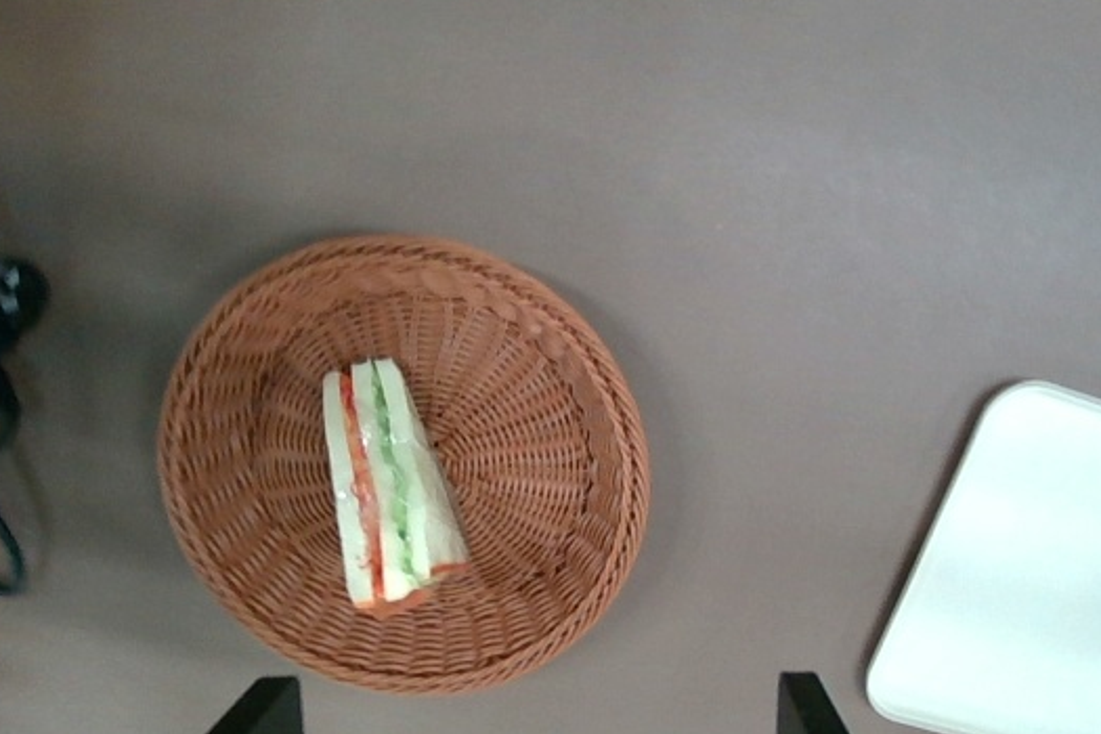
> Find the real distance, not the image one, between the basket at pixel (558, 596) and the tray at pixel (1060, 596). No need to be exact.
36 cm
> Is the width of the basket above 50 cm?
no
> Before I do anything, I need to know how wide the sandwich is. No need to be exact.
6 cm
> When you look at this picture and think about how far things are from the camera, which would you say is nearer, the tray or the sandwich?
the sandwich
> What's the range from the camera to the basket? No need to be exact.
53 cm
